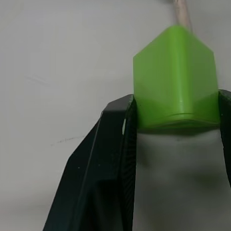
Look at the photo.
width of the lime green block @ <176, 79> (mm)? 30 mm
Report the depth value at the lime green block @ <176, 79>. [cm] 8.2 cm
